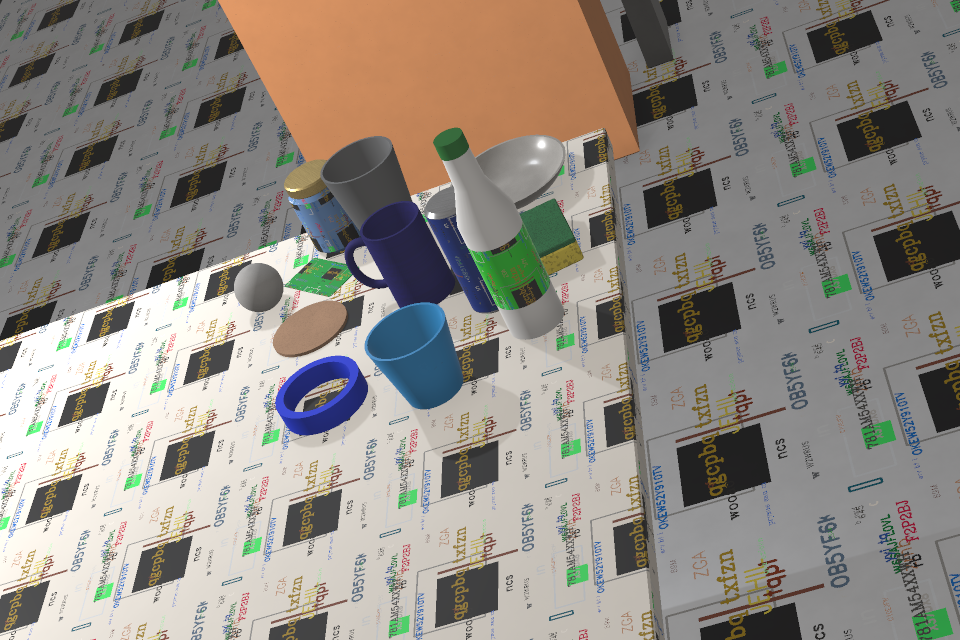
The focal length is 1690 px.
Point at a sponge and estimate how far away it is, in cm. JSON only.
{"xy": [552, 236], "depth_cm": 177.9}
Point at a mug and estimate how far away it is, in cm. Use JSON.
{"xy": [403, 255], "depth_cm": 178.3}
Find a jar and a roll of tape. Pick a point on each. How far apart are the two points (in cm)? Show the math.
Jar: at (319, 209), depth ≈ 195.7 cm
Roll of tape: at (332, 408), depth ≈ 170.9 cm
Difference across the image ≈ 22.0 cm
Depth difference = 195.7 - 170.9 = 24.8 cm
Distance = √(difference across the image² + depth difference²) = √(22.0² + 24.8²) = 33.2 cm
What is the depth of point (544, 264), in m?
1.770
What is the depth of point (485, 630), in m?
1.404
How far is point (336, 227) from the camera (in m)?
1.973
